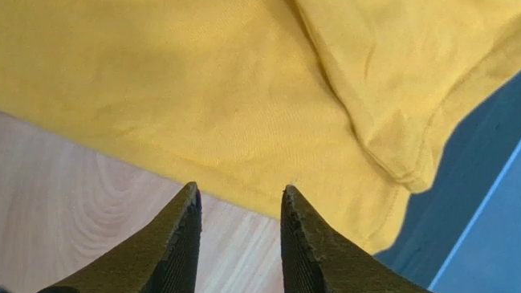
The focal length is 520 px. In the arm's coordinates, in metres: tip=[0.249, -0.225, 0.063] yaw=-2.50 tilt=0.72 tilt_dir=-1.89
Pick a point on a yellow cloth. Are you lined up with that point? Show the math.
Yellow cloth: pixel (237, 6)
Where the gripper would land, going straight down: (149, 124)
Gap right in the image: about 0.038 m
Gap up in the image: about 0.038 m
Image right, in the arm's axes = (cos(yaw), sin(yaw)) = (cos(-2.50), sin(-2.50)) = (-0.801, -0.598)
Image up, in the arm's axes = (-sin(yaw), cos(yaw)) = (0.598, -0.801)
Move = gap right * image right + gap up * image up = 0.038 * (-0.801, -0.598) + 0.038 * (0.598, -0.801) = (-0.008, -0.053) m
Goal = tip + move = (0.249, -0.225) + (-0.008, -0.053) = (0.241, -0.278) m
Length of the move = sqrt((-0.008)^2 + (-0.053)^2) = 0.054 m
Lined up (within 0.02 m)? 0.054 >= 0.02, so no
